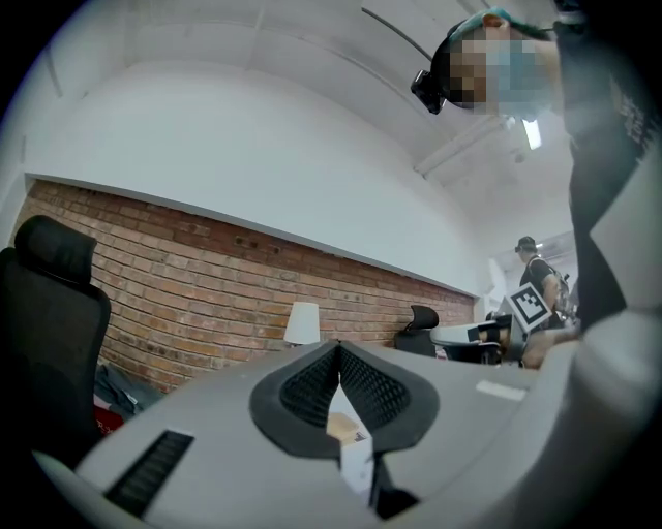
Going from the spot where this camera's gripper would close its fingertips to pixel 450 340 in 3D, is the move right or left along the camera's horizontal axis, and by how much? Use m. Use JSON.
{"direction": "right", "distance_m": 0.162}

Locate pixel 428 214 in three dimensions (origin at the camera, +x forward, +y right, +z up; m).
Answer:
(1.445, 1.002, 0.522)

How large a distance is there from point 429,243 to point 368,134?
1.24m

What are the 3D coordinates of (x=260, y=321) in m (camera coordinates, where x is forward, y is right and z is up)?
(0.676, -0.343, -0.274)

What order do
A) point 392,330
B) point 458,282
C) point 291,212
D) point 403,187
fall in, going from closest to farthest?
point 291,212 < point 392,330 < point 403,187 < point 458,282

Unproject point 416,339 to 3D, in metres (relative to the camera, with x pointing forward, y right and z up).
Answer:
(0.992, 0.606, -0.548)

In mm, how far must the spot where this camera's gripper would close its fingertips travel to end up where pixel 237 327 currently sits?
717

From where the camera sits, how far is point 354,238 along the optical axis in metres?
0.87

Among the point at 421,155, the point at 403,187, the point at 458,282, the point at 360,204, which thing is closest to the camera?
the point at 360,204

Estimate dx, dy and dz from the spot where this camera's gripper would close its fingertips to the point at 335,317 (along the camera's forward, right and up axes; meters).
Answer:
(0.757, 0.008, -0.254)

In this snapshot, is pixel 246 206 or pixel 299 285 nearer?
pixel 246 206

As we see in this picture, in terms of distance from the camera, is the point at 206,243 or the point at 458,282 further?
the point at 458,282

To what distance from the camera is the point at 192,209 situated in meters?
0.54

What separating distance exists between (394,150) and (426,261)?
4.281 feet

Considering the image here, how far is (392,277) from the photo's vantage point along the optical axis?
3.811 ft

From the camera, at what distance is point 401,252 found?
1063 mm

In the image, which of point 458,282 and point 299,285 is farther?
point 458,282

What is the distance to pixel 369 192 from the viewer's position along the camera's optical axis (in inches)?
41.20

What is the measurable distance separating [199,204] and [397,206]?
4.271 ft

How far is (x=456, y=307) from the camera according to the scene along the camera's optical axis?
1.65 meters

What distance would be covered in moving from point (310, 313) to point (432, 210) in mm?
1719

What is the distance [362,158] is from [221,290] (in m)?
1.33

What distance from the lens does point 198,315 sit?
0.55m

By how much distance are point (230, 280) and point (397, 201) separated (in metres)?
1.30

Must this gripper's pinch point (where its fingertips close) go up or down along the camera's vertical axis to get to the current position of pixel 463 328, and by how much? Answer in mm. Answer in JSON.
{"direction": "down", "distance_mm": 39}

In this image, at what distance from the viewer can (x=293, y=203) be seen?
2.430 ft

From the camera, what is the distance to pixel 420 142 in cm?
150.3
